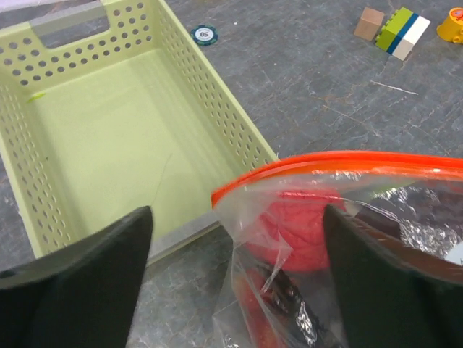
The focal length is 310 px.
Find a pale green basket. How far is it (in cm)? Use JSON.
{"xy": [125, 130], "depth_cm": 37.8}
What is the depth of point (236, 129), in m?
0.322
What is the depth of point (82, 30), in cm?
44.5
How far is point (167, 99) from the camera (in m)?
0.401
